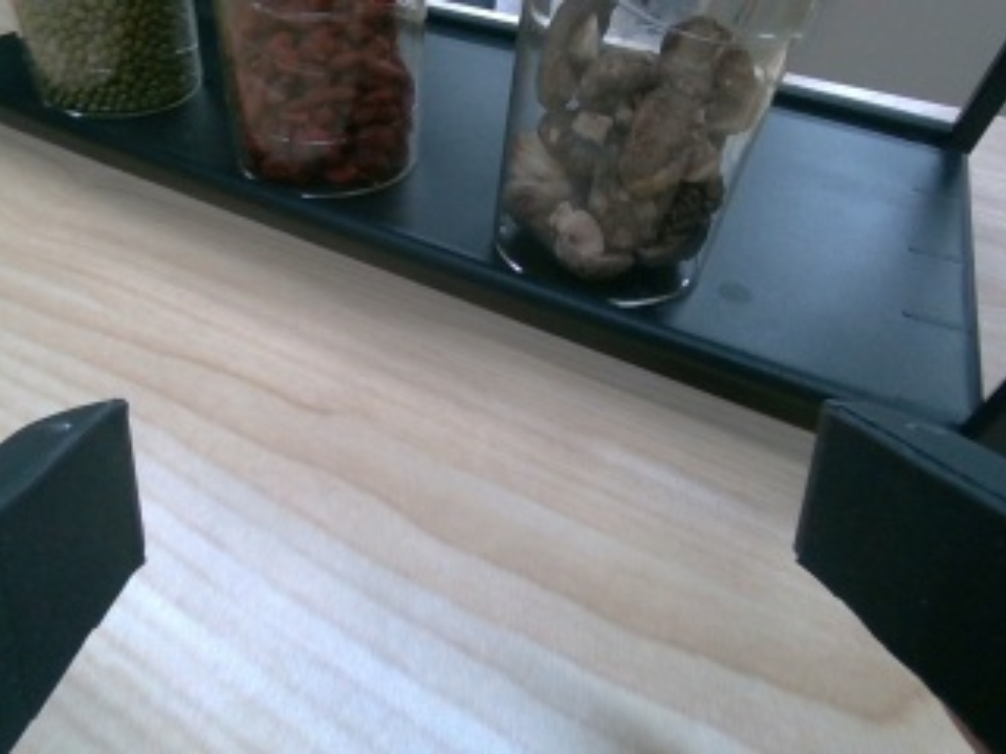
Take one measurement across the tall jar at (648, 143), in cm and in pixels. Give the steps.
Physical size: about 6.1 cm
Opposite edges: (507, 126), (744, 156)
Size in the image = sqrt((744 - 507)^2 + (156 - 126)^2) = 239 px
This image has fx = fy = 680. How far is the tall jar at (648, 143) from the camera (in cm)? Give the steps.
Distance = focal length * physical size / size in the image = 680 * 6.1 / 239 = 17.4 cm
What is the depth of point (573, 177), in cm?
17.8
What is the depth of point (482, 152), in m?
0.250
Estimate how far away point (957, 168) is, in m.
0.258
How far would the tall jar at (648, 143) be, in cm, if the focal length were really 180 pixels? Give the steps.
Distance = focal length * physical size / size in the image = 180 * 6.1 / 239 = 4.6 cm
